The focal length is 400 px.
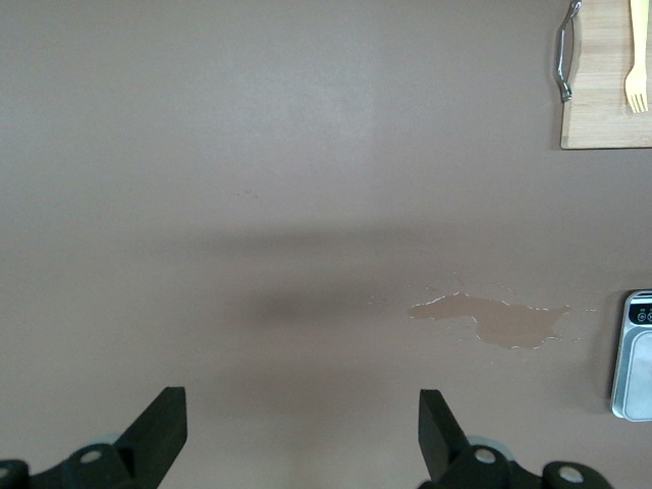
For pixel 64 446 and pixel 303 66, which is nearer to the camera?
pixel 303 66

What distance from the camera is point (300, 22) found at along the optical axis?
475 mm

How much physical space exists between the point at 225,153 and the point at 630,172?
0.543m

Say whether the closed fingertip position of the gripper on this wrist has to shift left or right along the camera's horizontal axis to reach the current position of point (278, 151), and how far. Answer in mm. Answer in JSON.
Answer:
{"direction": "left", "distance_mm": 55}

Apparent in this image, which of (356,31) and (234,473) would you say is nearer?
(356,31)

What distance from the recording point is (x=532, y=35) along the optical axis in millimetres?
488

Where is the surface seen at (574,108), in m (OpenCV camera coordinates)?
(0.316, -0.181, 0.504)

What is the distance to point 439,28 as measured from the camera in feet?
1.581

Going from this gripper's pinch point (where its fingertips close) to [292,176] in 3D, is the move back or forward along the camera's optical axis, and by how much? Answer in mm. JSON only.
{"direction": "forward", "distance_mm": 351}

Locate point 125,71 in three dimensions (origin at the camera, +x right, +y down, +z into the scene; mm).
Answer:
(-249, -217, 479)

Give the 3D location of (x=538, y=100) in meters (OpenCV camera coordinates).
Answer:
(0.270, -0.192, 0.506)

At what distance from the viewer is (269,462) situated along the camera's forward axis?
61.1cm

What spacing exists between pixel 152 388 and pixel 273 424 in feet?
0.612

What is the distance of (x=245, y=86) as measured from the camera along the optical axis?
48.8 cm

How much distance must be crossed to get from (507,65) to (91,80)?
518 millimetres

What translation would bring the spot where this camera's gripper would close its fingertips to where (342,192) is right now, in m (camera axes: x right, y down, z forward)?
(0.028, -0.137, 0.359)

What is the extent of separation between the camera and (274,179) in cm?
51.5

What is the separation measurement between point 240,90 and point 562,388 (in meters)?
0.636

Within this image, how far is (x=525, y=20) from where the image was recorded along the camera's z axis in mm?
484

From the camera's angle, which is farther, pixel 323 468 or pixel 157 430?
pixel 323 468

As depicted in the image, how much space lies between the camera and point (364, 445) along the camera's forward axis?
612 millimetres

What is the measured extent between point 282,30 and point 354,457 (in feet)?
2.024

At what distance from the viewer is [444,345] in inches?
22.80

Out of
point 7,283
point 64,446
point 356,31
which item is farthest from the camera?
point 64,446

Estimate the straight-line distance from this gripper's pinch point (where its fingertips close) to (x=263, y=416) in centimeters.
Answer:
47.7

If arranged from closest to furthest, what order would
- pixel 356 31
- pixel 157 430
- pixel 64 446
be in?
pixel 157 430
pixel 356 31
pixel 64 446

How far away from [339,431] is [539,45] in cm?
60.1
